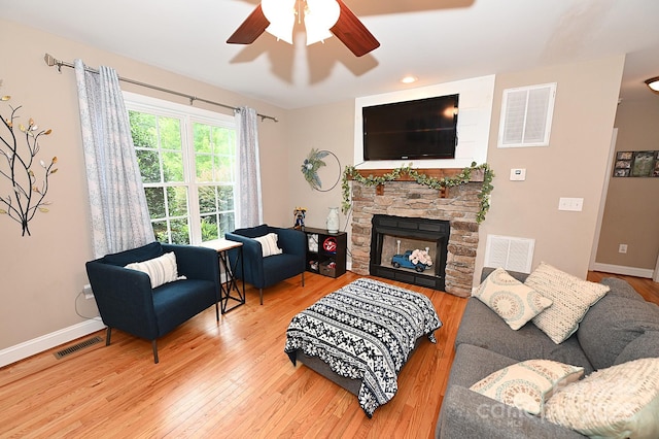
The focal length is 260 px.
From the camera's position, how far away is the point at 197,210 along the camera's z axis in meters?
3.14

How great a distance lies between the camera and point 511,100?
8.81 ft

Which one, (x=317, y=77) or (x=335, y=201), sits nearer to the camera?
(x=317, y=77)

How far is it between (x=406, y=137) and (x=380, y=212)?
39.4 inches

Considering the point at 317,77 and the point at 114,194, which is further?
the point at 317,77

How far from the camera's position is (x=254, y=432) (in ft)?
4.76

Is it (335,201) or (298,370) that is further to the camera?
(335,201)

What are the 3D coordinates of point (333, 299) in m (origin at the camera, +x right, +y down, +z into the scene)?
(0.03, 0.63, 2.08)

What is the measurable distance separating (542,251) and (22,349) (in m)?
4.66

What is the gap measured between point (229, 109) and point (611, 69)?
3859 mm

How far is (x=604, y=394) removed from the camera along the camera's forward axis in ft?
2.80

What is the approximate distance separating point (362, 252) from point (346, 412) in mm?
2299

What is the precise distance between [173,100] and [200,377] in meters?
2.65

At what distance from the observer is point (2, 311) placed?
1.91m

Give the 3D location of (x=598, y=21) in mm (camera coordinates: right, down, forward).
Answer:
(1823, -1342, 1771)

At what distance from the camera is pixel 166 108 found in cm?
275

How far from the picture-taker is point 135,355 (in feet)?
6.77

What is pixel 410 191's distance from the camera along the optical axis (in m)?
3.29

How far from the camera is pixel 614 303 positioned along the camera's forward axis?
1.44m

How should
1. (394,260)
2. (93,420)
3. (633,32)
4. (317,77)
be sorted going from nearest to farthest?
1. (93,420)
2. (633,32)
3. (317,77)
4. (394,260)

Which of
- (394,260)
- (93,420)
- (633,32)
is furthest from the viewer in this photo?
(394,260)

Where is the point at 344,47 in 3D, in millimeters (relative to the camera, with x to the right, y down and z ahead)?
(125, -1438, 2195)

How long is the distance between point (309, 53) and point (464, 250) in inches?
104
